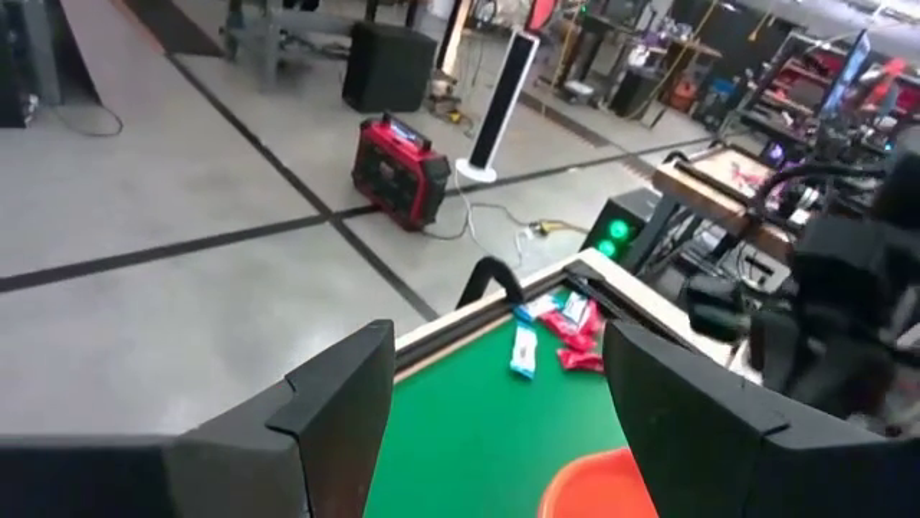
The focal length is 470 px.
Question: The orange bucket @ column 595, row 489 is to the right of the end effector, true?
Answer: yes

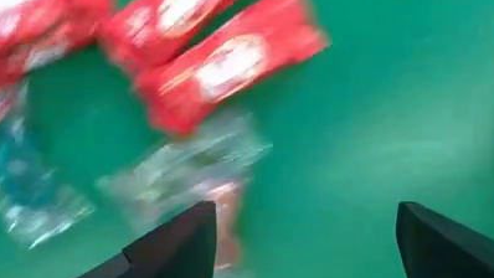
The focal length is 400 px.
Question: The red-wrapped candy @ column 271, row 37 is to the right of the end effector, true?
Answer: no

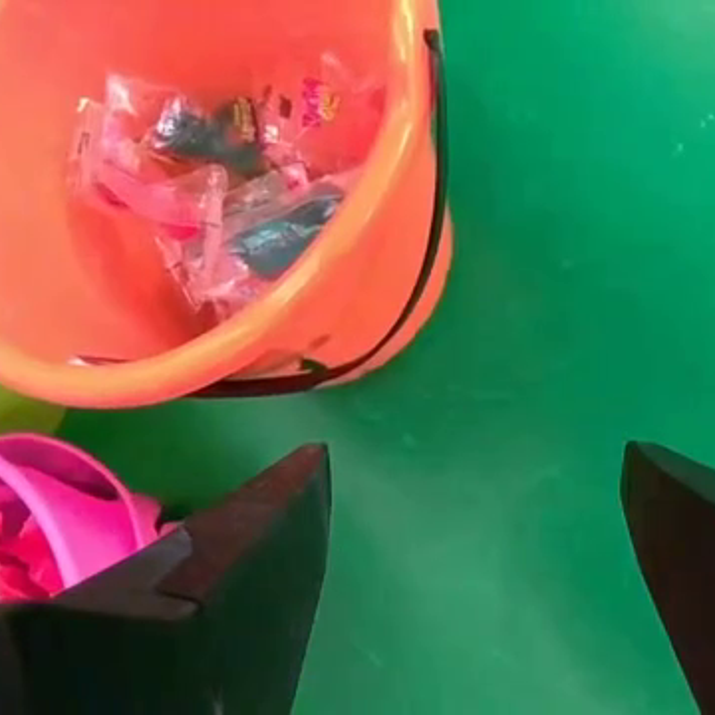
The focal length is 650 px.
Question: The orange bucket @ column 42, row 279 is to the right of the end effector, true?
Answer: no

